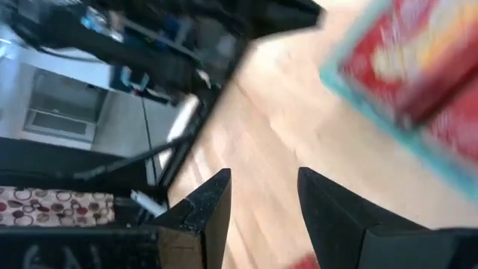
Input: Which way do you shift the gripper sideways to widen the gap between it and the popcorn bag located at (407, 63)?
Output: Left.
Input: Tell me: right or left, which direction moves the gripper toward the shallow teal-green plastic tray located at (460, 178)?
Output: Right.
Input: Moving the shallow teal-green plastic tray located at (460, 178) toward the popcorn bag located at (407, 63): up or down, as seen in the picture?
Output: Up.
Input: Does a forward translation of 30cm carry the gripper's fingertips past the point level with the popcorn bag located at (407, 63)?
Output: Yep.
